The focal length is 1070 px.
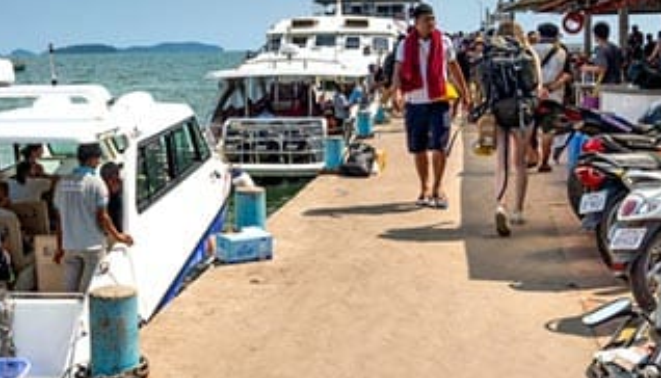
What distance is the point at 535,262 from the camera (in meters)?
8.37

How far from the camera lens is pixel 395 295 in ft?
24.6

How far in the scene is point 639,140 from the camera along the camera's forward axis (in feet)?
27.8

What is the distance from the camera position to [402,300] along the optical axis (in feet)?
24.3

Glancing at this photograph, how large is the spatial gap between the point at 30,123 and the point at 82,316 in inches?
60.2

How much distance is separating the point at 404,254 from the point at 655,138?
2.18m

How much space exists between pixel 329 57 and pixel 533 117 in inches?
504

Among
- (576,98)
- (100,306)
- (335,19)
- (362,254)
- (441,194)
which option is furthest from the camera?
(335,19)

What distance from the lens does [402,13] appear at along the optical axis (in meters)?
40.6

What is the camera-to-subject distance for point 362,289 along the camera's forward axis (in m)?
7.74

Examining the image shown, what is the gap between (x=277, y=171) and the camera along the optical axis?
15.6 metres

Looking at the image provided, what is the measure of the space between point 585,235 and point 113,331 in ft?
16.3

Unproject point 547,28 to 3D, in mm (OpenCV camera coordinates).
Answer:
(2591, -1935, 13019)

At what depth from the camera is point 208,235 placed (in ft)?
30.9

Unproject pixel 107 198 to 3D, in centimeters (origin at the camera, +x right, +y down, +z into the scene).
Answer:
(-139, 6, 660)

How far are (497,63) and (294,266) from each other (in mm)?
2496

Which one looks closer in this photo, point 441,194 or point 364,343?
point 364,343

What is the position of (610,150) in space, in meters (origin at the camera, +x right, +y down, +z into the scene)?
(2.13, -0.30, 8.39)

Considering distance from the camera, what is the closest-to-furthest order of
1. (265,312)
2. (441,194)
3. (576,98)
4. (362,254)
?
(265,312) → (362,254) → (441,194) → (576,98)

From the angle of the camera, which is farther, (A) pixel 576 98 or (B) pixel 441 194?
(A) pixel 576 98

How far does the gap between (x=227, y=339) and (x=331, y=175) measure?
8261 millimetres

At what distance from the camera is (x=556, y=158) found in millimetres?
13136

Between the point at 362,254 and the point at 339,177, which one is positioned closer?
the point at 362,254
